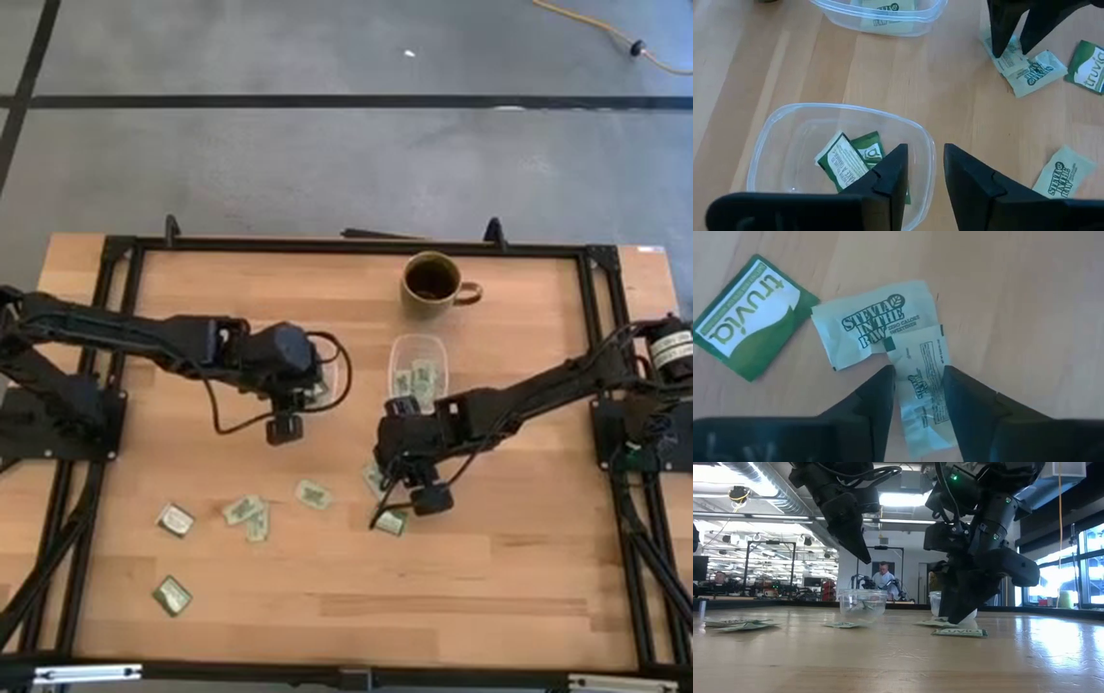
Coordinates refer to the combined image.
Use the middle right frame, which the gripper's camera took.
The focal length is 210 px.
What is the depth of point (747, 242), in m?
0.105
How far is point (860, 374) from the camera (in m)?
0.108
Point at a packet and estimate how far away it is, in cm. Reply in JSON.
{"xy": [922, 394], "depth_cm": 11.0}
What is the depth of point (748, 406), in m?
0.103
